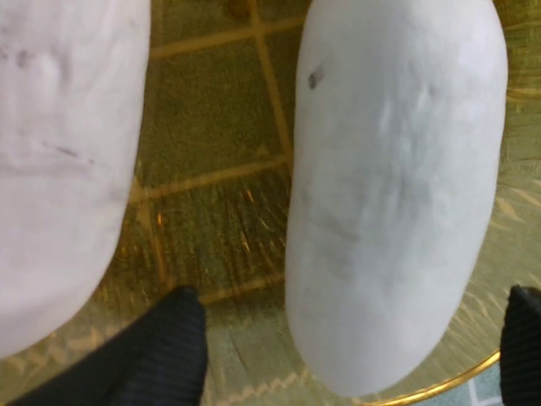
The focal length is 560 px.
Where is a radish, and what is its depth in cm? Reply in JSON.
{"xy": [401, 97], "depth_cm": 12.5}
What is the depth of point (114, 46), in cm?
11.4
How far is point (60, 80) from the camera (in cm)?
10.7
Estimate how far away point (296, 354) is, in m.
0.197
